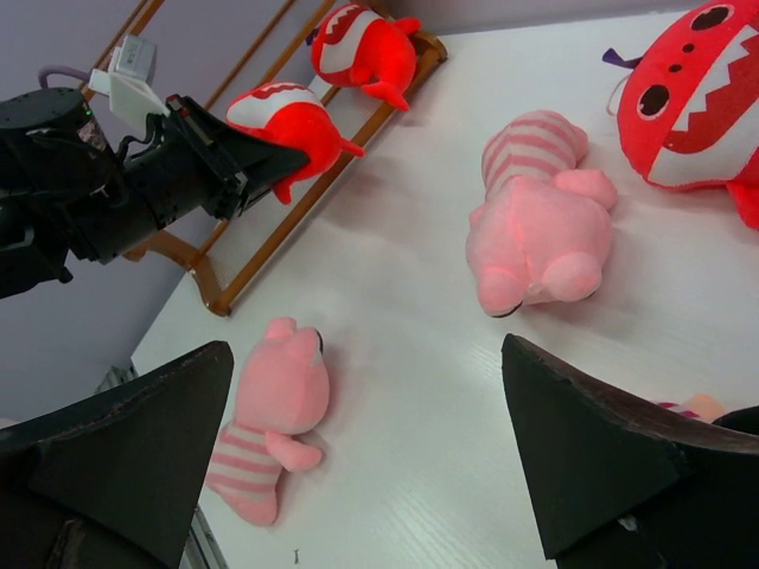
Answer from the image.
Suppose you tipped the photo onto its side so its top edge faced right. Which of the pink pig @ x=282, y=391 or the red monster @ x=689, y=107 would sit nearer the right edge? the red monster
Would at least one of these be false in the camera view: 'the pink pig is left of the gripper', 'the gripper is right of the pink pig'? no
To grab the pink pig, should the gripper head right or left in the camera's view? left
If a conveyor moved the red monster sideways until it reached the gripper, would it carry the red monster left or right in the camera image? left
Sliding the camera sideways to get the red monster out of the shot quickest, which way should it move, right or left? left
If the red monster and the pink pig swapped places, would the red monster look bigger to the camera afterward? no
